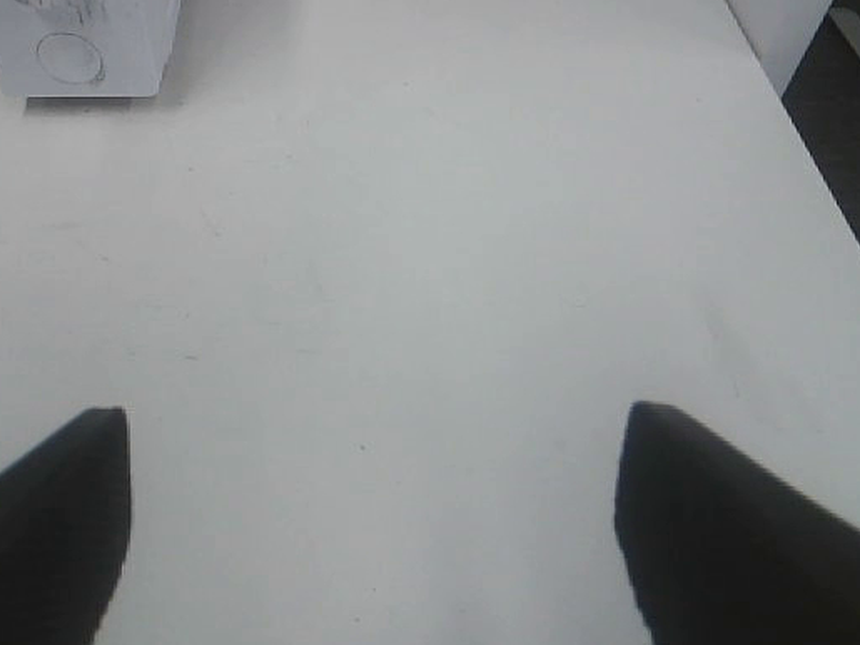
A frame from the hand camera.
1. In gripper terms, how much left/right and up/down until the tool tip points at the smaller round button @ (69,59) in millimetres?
168 millimeters to the left and 2 millimeters up.
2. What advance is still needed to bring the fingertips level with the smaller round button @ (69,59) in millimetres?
392 millimeters in the pointing direction.
